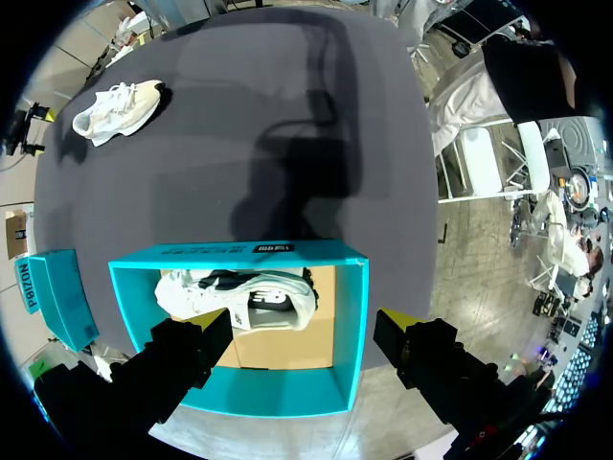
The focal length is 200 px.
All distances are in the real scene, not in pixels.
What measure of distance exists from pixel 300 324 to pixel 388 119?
0.405 metres

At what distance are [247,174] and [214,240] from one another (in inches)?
5.19

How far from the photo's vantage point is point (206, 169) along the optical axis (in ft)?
1.071

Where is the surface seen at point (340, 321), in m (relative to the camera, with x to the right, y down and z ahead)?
(0.064, 0.158, 0.341)

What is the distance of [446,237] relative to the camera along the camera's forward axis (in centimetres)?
123.7

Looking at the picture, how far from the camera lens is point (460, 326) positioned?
1370 millimetres

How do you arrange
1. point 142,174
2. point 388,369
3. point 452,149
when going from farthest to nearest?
point 388,369 → point 452,149 → point 142,174

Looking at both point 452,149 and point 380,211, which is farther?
point 452,149

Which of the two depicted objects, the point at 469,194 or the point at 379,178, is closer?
the point at 379,178

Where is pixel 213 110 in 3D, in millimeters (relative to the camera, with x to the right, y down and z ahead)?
(-179, -242, 312)

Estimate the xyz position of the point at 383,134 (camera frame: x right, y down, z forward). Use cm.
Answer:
(15.5, -19.7, 34.4)

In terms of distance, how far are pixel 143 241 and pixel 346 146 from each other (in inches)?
17.95

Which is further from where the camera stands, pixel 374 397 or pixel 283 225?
pixel 374 397

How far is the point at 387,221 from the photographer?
0.365 metres

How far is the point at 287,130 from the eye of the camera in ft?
1.084

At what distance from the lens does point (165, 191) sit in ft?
1.061

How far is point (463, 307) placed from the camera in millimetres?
1338

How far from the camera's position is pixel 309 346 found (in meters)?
0.379

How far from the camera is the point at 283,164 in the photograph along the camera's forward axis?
33.8 cm

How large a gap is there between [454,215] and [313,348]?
4.721 feet

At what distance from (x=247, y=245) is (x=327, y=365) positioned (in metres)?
0.320

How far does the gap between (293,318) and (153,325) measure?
0.920 feet

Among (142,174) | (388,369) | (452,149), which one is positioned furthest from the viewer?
(388,369)
